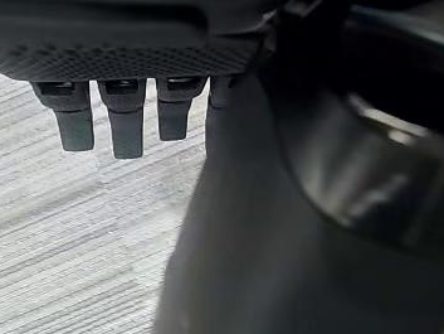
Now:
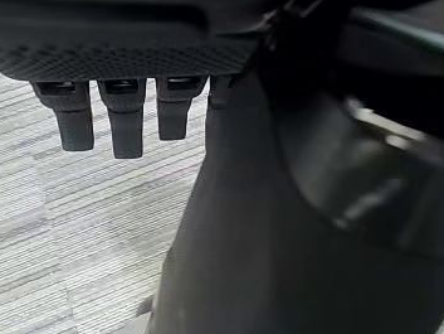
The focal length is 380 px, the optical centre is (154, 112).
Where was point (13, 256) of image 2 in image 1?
[74, 217]
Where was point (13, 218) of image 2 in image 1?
[71, 183]
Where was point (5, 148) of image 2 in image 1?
hidden
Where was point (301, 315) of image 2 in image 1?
on the gripper
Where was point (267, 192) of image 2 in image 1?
on the gripper
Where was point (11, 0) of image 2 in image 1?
on the gripper
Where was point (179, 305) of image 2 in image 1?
on the gripper
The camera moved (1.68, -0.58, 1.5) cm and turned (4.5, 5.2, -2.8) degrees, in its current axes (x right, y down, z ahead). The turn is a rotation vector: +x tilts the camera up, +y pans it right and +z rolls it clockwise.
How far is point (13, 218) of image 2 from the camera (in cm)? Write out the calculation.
In image 1: (71, 183)
Lens distortion: small
With the camera's turn undone = (71, 183) rotated by (-4.5, -5.2, 2.8) degrees = (28, 211)
Parallax in x = 28 - 13 = 15 px
Pixels from centre = 28 - 154 = -126 px
Depth = (focal length · move right - pixels from centre · move ahead) / parallax = (380 · 1.68 - (-126) · 1.5) / 15 = (638.4 - (-189)) / 15 = 827.4 / 15 = 55.2 cm
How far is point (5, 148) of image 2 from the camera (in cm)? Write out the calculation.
In image 1: hidden, so can't triangulate
Estimated depth ≈ 57.7 cm
